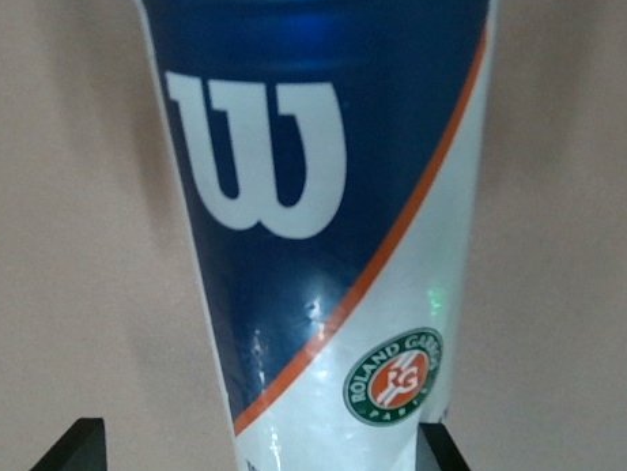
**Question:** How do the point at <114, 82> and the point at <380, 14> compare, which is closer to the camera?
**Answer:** the point at <380, 14>

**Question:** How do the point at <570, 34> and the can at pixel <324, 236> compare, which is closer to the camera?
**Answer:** the can at pixel <324, 236>

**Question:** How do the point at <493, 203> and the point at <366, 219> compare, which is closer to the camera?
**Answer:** the point at <366, 219>

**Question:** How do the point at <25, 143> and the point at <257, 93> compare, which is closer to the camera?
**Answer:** the point at <257, 93>

